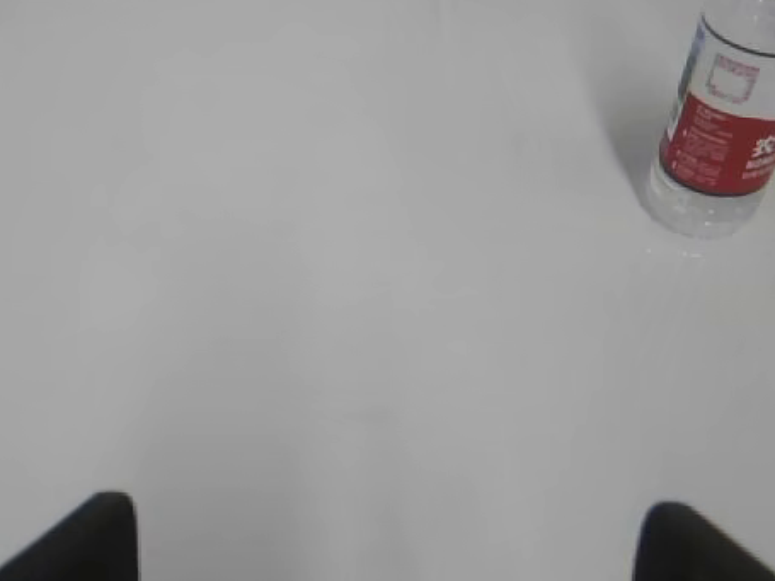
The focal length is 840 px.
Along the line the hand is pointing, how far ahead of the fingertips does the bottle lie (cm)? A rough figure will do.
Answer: 30 centimeters more.
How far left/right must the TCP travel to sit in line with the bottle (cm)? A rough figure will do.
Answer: For the bottle: 16 centimeters to the right.
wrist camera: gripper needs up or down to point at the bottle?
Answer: It has to go up to point at the bottle.
